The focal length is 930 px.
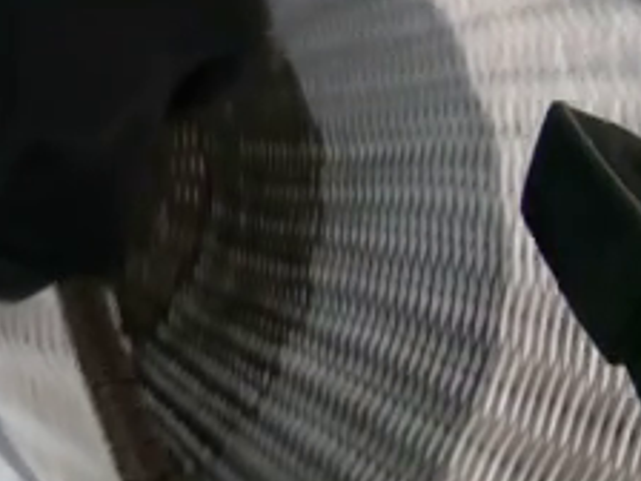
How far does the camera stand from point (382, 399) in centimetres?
62.8

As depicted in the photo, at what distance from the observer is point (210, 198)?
2.389 feet

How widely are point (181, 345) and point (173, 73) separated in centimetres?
52.8

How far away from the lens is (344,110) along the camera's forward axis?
0.62m

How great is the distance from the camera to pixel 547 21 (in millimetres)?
478

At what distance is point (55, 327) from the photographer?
0.826 ft

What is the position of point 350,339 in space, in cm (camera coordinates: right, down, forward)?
(1.6, 6.6, 65.6)

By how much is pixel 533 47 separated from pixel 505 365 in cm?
18.6

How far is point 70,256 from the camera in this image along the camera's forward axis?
0.768 feet

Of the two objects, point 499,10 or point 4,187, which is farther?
point 499,10

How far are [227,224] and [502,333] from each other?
0.778 ft

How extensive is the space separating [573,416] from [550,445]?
2.0cm

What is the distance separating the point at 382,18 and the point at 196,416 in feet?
1.11

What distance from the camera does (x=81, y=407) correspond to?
256 mm

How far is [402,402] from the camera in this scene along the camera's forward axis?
2.026 feet

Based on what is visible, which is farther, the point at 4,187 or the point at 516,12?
the point at 516,12

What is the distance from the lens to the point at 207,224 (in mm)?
734

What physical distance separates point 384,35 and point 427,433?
24.1 cm

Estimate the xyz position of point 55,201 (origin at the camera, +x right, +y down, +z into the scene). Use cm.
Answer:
(-6.6, -0.9, 22.6)

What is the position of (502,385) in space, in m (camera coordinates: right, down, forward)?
(0.099, 0.081, 0.574)
